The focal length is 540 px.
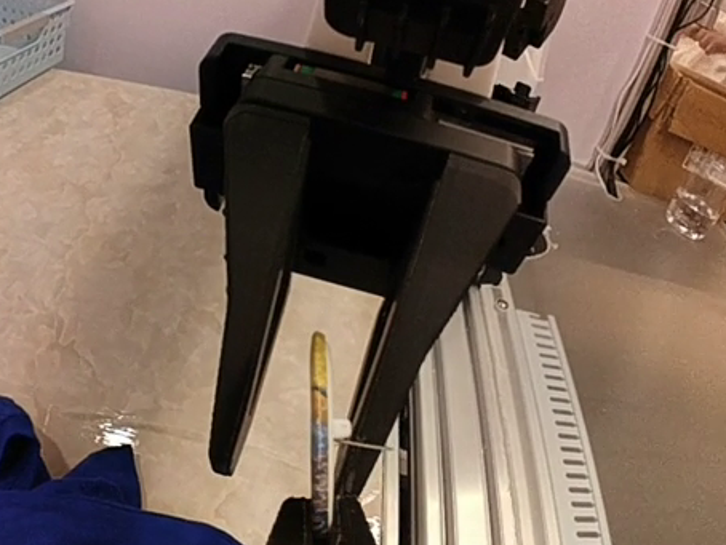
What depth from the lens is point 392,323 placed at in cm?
11.8

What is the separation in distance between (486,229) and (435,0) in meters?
0.052

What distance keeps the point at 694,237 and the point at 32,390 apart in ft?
2.471

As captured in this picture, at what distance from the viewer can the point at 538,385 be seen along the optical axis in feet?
1.296

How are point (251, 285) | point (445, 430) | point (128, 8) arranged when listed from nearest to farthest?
point (251, 285), point (445, 430), point (128, 8)

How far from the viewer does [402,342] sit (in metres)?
0.117

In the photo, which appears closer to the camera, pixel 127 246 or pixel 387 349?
pixel 387 349

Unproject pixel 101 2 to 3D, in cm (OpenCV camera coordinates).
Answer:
(-32.1, -33.5, 58.6)

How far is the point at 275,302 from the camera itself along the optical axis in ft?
0.389

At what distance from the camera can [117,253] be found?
38.3cm

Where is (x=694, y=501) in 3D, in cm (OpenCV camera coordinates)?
(24.7, 17.1, 34.3)

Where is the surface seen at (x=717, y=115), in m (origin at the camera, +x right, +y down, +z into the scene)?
(0.484, -0.199, 0.635)

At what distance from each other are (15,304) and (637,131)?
0.728m

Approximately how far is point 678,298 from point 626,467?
0.872 ft

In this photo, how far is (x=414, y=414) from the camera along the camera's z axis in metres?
0.356

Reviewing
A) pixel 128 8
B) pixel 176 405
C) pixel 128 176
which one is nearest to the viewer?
pixel 176 405

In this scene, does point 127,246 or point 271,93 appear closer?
point 271,93

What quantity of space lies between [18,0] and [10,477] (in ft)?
1.982

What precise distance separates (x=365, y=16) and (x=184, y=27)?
0.605 meters

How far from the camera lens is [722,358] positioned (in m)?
0.481

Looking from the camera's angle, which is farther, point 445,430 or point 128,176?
point 128,176

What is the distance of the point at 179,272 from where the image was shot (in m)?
0.388

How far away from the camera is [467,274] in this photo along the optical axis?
0.122m
